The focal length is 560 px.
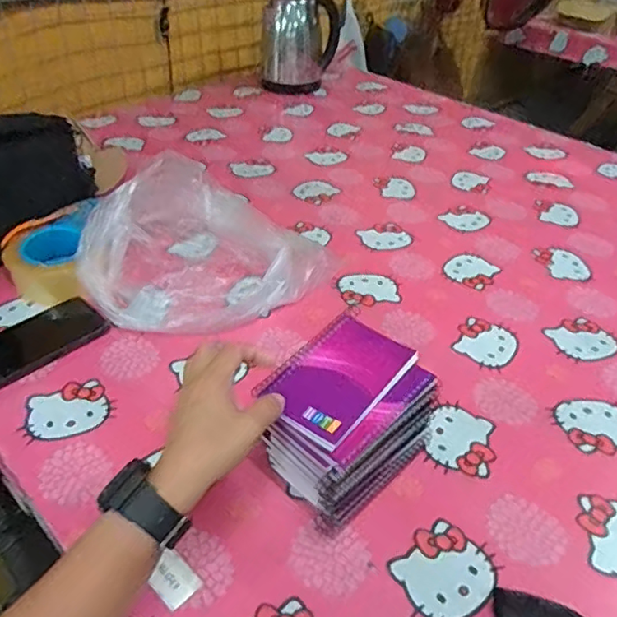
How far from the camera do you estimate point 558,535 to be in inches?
19.47

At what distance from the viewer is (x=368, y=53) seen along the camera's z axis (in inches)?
68.02

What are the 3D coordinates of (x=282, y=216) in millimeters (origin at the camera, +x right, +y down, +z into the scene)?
(-42, -150, 917)

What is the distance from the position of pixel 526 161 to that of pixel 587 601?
0.88 m

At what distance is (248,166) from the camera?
1.04m

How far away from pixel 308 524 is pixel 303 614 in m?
0.08

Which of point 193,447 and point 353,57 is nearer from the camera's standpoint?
point 193,447

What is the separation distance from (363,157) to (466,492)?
2.449 feet

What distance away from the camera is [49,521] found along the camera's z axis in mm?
499

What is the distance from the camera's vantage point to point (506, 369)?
65.2cm

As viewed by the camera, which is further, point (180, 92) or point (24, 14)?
point (180, 92)

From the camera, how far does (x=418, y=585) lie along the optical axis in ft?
1.50

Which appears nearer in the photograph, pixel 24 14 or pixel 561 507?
pixel 561 507

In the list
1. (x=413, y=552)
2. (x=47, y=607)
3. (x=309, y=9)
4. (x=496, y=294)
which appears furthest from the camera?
(x=309, y=9)

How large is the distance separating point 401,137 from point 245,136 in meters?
0.33

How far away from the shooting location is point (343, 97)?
1359mm

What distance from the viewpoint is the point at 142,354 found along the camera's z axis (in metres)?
0.65

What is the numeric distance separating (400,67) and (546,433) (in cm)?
159.3

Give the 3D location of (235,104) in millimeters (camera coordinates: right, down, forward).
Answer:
(-169, -476, 1302)

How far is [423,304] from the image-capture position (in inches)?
29.20

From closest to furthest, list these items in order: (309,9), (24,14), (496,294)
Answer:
1. (496,294)
2. (24,14)
3. (309,9)

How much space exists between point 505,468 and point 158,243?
0.55 m

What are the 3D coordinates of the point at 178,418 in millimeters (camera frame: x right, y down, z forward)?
(-94, 79, 405)
